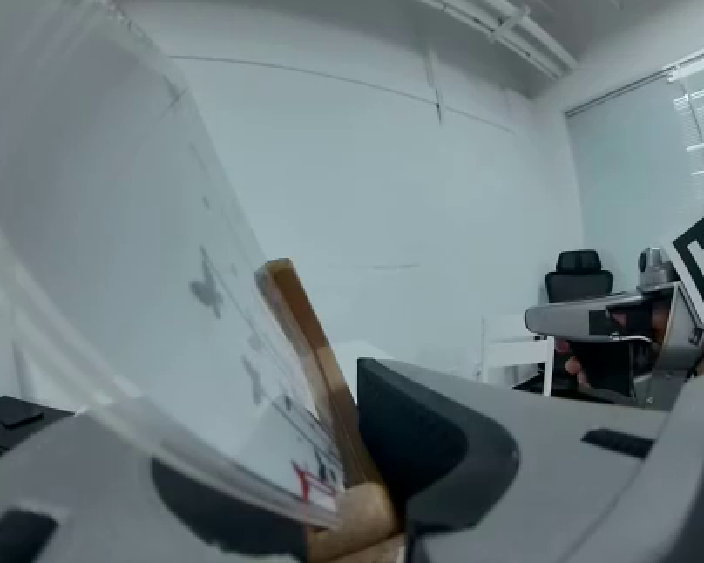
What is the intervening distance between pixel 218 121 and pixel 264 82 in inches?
13.24

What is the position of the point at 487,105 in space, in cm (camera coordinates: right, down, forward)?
(114.5, -138.8, 174.3)

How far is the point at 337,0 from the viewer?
47.15 inches

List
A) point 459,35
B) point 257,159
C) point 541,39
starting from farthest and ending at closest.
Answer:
1. point 459,35
2. point 541,39
3. point 257,159

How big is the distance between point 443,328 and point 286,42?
1956 millimetres

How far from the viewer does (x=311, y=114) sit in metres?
1.196

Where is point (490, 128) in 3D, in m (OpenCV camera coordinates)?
(1.132, -1.171, 1.752)

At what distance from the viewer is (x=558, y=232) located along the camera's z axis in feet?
7.077

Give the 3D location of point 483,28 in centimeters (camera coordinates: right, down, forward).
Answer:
(102.6, -178.1, 129.3)

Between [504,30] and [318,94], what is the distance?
1.606 metres

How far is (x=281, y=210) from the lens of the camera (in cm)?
117.8

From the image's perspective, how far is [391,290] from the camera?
1436 mm

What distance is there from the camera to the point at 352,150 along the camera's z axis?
1.302 meters

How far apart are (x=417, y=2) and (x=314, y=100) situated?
5.215 ft

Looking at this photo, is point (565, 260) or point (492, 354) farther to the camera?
point (565, 260)

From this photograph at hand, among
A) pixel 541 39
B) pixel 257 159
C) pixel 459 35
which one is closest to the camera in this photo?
pixel 257 159

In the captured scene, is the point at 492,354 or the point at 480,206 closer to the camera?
the point at 492,354

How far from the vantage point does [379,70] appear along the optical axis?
52.88 inches

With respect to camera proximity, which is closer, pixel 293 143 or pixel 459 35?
pixel 293 143

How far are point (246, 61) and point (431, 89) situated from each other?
1.242 meters

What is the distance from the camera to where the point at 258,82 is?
42.16 inches

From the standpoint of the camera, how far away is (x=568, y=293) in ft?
5.784

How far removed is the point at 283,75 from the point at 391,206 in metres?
0.949
